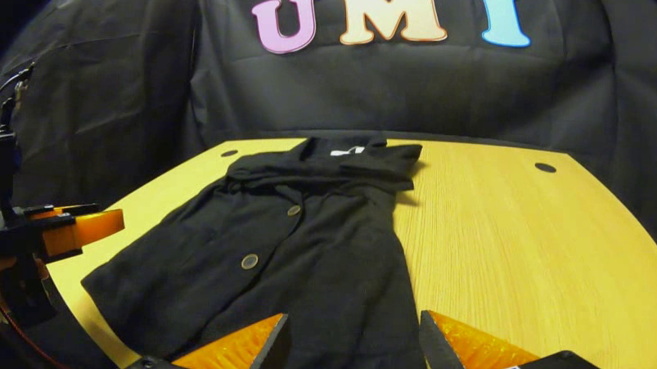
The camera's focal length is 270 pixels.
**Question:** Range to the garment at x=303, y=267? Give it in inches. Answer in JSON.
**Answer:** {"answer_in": 10}

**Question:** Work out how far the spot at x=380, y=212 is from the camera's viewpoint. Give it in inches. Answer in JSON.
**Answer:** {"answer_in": 14}

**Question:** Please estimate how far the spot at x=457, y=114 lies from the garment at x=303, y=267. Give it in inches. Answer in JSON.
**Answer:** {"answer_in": 32}

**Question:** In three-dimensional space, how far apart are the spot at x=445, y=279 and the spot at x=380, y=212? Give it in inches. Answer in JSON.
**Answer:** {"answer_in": 6}

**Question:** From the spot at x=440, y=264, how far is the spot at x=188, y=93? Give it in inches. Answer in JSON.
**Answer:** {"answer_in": 54}

